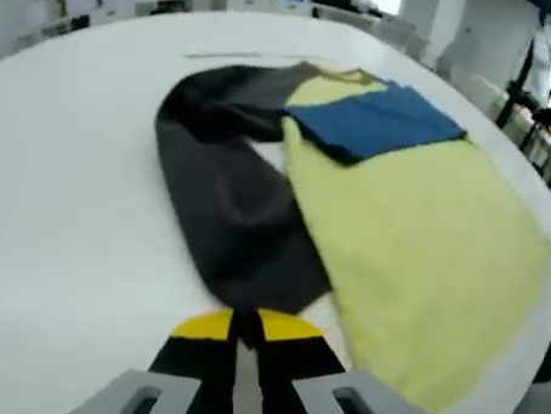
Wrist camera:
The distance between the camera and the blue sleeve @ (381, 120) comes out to 274 mm.
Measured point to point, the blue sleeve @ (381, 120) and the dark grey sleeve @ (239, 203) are 213 mm apart.
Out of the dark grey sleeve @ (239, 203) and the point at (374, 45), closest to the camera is the dark grey sleeve @ (239, 203).
